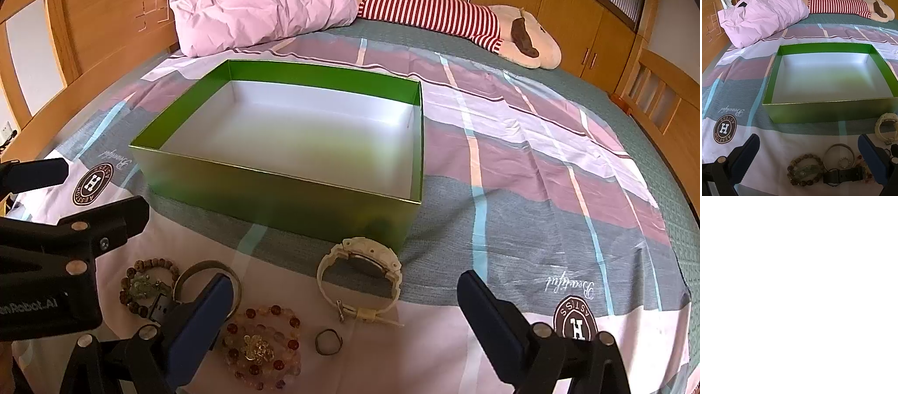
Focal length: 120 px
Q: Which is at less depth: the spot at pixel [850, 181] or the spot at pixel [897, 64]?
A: the spot at pixel [850, 181]
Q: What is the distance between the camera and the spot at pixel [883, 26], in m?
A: 0.604 m
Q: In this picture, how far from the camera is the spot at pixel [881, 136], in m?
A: 0.197 m
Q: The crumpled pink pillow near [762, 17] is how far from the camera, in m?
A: 0.500 m
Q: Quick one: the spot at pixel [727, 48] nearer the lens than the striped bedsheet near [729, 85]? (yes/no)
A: no
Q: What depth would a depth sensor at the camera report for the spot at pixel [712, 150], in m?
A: 0.224 m
